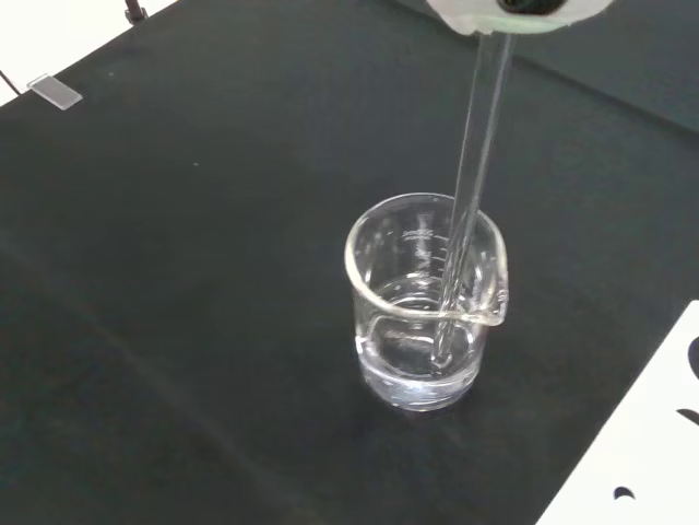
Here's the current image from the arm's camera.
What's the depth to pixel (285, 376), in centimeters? 35.6 cm
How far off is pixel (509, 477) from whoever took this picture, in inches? 12.6 in
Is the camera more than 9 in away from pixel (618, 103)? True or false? true
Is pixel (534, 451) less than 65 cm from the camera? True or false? true
